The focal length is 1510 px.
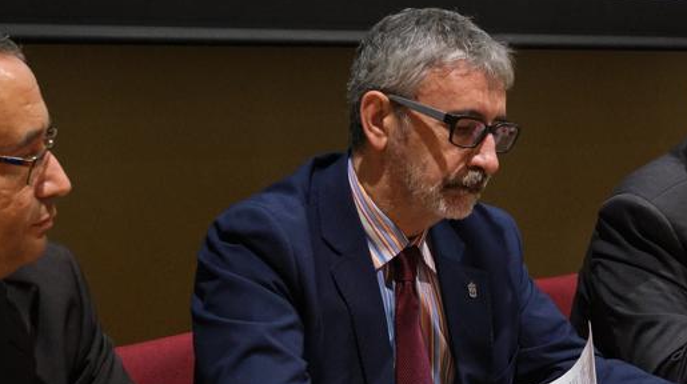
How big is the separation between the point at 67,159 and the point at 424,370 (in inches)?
34.0

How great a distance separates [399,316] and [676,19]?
150 centimetres

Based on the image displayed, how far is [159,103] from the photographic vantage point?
118 inches

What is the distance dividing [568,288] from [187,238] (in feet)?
2.60

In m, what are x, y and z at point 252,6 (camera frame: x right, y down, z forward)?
(-0.17, -0.35, 2.89)

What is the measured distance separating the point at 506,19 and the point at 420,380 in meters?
1.12

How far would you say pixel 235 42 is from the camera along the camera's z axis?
9.38 feet

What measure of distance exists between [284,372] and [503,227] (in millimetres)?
596

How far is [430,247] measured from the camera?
8.24 feet

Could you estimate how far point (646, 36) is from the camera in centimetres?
351

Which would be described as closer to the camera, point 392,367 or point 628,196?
point 392,367

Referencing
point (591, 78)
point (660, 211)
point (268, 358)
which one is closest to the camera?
point (268, 358)

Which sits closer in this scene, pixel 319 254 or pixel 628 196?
pixel 319 254

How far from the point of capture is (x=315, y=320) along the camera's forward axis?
2314 millimetres

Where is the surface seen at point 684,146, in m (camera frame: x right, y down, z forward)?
(0.68, -0.09, 2.94)

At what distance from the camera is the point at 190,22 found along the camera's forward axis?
2812 millimetres

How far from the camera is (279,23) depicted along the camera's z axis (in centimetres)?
292

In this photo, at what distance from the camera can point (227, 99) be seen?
10.2 ft

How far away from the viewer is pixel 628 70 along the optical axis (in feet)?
12.6

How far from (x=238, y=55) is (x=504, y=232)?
791 mm

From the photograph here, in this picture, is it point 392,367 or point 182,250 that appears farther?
point 182,250

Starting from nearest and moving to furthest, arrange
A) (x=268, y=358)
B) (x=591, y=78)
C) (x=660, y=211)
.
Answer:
(x=268, y=358) < (x=660, y=211) < (x=591, y=78)

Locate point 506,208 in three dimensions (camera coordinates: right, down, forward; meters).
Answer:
(0.39, 0.04, 3.61)
